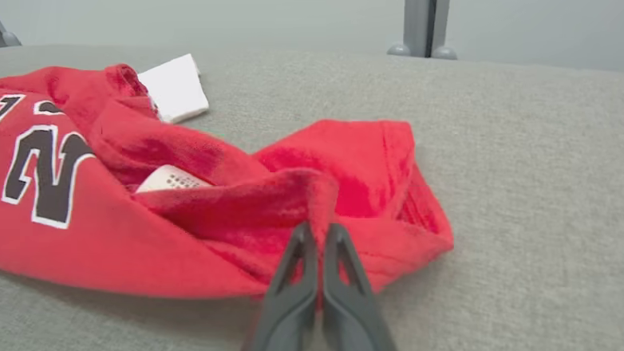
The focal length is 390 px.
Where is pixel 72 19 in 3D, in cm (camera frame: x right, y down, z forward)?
(-52.0, -33.7, 87.7)

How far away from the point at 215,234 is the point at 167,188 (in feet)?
0.091

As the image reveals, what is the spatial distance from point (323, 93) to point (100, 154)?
0.170 meters

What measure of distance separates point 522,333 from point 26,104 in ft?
0.914

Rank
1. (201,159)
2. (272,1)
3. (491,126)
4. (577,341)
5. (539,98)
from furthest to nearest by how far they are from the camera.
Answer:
(272,1) → (539,98) → (491,126) → (201,159) → (577,341)

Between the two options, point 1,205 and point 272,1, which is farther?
point 272,1

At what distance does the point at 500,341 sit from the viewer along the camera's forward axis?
147mm

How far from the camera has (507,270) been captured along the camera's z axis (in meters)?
0.170

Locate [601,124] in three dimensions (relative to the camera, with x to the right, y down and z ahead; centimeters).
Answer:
(18.7, -3.4, 24.7)

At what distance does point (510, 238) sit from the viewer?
0.183 metres

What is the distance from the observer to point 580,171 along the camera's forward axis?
0.213 meters

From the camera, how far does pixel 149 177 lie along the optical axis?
0.185 metres

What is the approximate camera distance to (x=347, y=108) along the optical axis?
0.940ft

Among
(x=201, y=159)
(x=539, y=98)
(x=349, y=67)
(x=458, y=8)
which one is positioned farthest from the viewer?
(x=458, y=8)

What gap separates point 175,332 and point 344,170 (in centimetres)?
10.5

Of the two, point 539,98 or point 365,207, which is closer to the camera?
point 365,207

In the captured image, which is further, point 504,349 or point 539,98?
point 539,98

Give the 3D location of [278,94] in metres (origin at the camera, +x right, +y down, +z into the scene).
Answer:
(-0.027, -0.063, 0.314)

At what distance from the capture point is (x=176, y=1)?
0.743 meters

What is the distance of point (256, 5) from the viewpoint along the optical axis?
2.259 feet

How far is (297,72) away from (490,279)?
0.794 ft

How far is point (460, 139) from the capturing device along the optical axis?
0.245m

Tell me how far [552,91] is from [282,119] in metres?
0.200
